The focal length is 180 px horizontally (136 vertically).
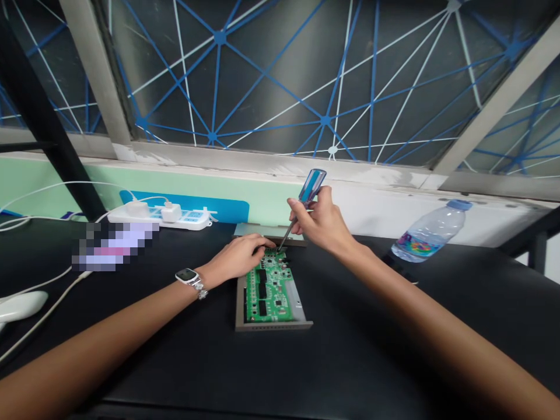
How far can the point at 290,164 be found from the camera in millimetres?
491

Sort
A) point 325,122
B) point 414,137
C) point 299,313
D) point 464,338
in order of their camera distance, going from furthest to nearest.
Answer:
point 414,137
point 325,122
point 299,313
point 464,338

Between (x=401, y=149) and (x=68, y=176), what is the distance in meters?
0.797

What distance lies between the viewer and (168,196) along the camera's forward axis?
1.477 ft

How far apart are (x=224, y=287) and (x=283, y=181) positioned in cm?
33.8

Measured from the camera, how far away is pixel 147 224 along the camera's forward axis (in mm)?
406

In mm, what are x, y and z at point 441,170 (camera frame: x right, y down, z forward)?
(409, -135, 525)

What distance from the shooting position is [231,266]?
28.5 cm

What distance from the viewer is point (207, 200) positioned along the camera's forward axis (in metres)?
0.470

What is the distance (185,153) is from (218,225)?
266 mm

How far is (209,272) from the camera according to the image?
0.263 m

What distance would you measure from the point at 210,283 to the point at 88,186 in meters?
0.447

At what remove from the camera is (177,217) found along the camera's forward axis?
0.428 m

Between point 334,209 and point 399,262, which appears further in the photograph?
point 399,262

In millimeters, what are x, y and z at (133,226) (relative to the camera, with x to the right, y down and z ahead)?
(-333, 49, 381)

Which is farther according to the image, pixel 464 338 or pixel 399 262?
pixel 399 262

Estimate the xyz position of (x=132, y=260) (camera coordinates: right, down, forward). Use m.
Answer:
(-0.332, 0.152, 0.377)

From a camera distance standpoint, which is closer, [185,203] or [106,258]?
[106,258]

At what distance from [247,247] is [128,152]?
460 millimetres

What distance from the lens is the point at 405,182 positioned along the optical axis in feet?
1.795

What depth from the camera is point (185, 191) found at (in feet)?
1.430

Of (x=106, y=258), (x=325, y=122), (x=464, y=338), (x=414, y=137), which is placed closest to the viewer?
(x=464, y=338)

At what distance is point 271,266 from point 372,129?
46.9 cm
